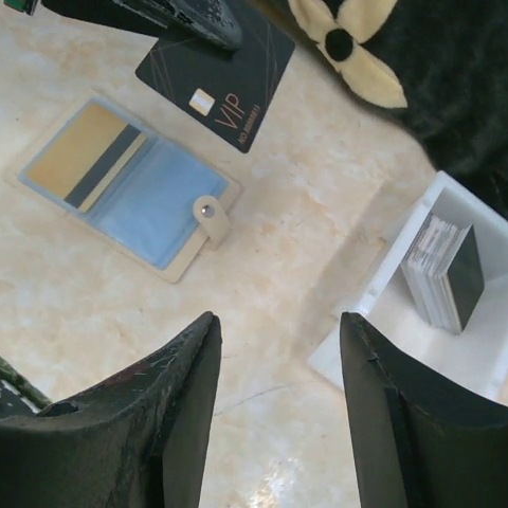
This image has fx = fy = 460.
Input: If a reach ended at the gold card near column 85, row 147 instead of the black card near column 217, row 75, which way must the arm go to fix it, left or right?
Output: Right.
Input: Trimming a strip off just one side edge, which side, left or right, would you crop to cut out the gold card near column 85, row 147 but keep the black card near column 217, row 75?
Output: Left.
